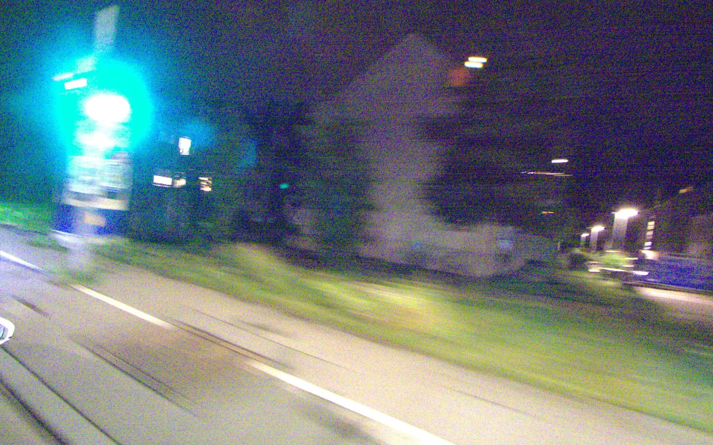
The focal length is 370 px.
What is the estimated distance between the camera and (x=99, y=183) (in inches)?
321

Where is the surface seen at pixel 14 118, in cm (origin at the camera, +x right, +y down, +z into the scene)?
(-1877, -601, 2001)

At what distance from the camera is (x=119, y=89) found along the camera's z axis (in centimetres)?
514

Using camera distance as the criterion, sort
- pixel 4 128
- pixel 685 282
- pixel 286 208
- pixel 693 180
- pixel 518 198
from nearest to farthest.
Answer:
pixel 518 198
pixel 685 282
pixel 4 128
pixel 286 208
pixel 693 180

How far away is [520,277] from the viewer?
60.7ft

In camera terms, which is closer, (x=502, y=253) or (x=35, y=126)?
(x=502, y=253)

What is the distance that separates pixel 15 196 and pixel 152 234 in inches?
156

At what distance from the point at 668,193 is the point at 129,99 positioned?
59.5 metres

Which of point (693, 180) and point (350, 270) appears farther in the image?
point (693, 180)

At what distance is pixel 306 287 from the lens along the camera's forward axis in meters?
6.50

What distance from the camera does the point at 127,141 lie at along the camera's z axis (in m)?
8.59

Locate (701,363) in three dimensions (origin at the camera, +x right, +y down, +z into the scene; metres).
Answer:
(4.86, 1.79, 5.19)

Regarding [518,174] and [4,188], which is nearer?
[518,174]

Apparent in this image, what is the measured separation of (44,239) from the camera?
8.29 metres

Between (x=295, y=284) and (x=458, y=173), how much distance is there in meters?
4.74

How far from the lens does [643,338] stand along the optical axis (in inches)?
256

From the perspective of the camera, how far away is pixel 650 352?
5368mm

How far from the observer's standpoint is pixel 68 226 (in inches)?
316

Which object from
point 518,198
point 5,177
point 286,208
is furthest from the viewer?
point 286,208

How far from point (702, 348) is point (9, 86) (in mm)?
27951

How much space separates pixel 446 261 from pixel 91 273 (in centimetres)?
1341

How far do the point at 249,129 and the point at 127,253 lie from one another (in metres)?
4.66

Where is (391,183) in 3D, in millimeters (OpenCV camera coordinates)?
(1594, -2292, 17694)
